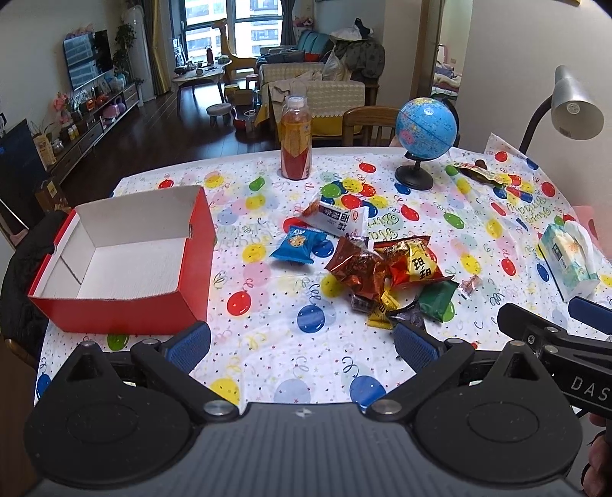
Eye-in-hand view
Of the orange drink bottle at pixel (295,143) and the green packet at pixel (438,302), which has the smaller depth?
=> the green packet
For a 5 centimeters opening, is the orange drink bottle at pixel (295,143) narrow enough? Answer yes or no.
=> no
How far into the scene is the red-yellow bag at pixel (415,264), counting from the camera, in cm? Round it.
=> 39 centimeters
